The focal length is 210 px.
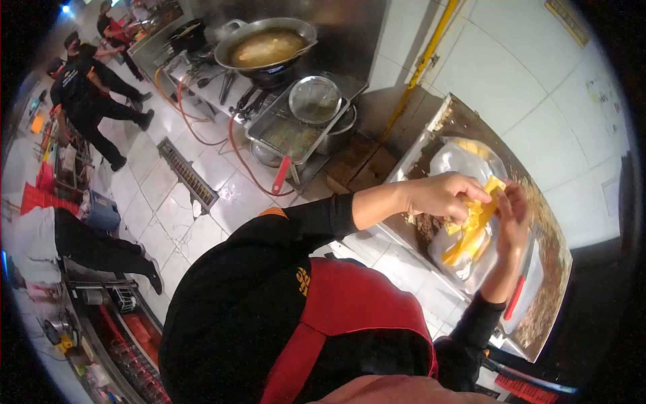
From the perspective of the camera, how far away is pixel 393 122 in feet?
3.48

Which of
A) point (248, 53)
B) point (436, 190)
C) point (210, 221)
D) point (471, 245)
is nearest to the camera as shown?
point (436, 190)

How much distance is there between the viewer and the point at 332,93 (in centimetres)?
79.7

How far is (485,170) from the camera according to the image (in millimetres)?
309

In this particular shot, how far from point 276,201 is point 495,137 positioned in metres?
1.30

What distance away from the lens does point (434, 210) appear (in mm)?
220

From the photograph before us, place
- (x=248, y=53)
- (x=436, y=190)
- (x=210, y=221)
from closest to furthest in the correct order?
(x=436, y=190) → (x=248, y=53) → (x=210, y=221)

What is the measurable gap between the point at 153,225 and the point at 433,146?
6.531ft

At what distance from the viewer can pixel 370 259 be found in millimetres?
1267

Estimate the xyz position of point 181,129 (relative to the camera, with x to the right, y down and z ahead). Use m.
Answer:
(-1.381, -0.735, 1.652)

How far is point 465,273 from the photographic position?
375 millimetres

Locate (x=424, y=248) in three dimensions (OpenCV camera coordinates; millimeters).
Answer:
(244, 104, 428)

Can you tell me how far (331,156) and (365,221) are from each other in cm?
106.3

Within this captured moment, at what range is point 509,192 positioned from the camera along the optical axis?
0.22m

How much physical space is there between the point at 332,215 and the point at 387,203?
0.254ft

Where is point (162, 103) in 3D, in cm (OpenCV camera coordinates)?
(-174.4, -110.4, 161.8)

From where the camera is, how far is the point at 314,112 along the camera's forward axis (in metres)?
0.82

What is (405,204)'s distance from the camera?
0.25 meters

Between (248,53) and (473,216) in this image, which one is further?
(248,53)

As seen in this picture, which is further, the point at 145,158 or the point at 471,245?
the point at 145,158

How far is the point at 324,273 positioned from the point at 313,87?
0.82 meters

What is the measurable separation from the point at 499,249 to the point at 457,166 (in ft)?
0.83
